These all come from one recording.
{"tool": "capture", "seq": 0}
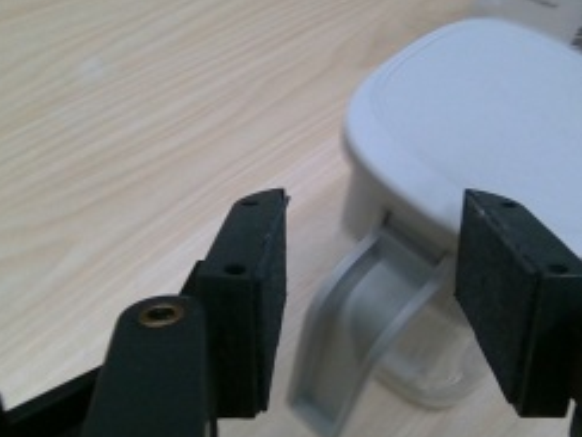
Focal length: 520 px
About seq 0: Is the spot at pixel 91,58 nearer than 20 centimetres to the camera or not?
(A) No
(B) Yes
A
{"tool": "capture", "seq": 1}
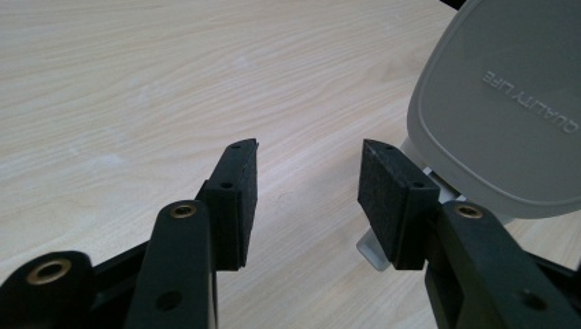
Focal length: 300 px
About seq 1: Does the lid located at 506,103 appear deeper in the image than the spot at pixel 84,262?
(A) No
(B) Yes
B
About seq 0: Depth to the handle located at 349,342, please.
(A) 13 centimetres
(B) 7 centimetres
A
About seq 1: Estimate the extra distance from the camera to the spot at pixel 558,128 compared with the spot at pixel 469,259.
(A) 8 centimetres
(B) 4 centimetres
B
